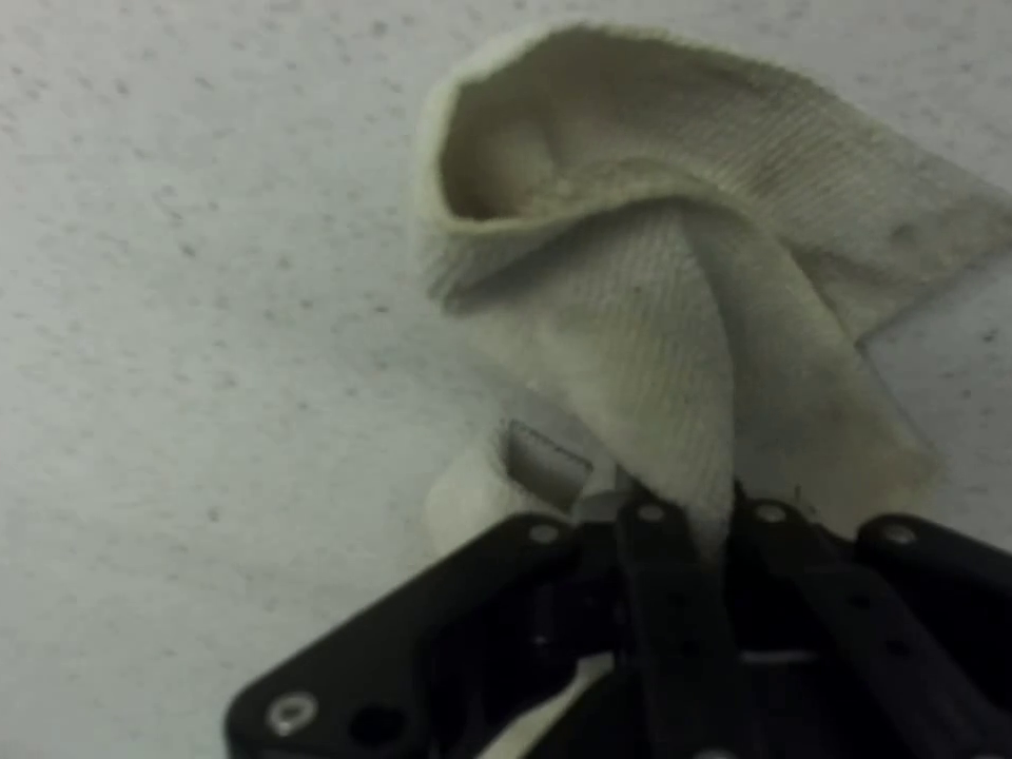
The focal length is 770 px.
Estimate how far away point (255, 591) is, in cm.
22.2
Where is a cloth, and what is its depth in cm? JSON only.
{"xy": [686, 225], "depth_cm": 14.4}
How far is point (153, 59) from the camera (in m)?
0.145
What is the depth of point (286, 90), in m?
0.147
